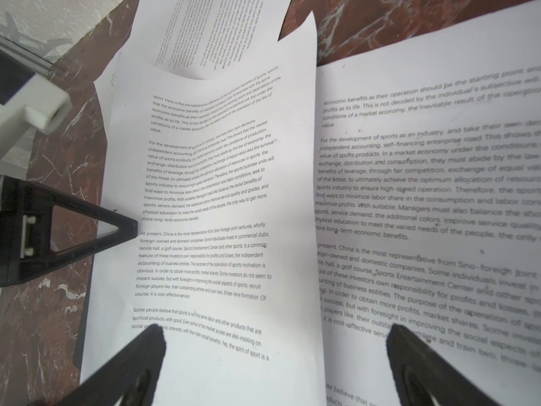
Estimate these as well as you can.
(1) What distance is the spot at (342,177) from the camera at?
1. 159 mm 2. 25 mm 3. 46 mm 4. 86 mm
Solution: 1. 159 mm
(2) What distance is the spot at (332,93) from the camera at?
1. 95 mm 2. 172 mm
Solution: 2. 172 mm
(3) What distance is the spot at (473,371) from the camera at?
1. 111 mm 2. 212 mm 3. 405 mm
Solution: 1. 111 mm
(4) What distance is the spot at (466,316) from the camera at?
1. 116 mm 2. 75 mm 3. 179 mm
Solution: 1. 116 mm
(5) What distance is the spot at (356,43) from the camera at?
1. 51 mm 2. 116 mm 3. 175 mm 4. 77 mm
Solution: 3. 175 mm
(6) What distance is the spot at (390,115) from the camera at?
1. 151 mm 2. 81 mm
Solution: 1. 151 mm
